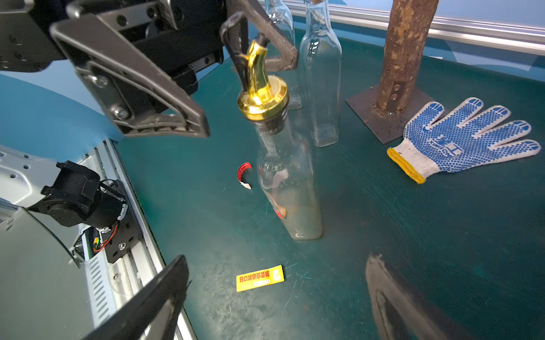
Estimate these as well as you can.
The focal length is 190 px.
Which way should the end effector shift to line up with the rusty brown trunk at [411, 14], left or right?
right
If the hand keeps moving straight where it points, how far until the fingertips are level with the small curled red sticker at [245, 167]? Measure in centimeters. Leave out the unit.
31.1
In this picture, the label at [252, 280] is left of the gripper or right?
left
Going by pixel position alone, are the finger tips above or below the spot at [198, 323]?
above
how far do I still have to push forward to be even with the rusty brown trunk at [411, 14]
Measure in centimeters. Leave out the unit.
25.8
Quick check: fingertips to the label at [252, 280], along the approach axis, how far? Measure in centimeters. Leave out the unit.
13.1
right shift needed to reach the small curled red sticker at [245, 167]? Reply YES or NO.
NO
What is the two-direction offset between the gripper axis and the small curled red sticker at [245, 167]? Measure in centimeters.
6.5 left, 11.8 down
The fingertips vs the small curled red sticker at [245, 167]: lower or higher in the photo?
lower
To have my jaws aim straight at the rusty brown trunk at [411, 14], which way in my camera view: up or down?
up
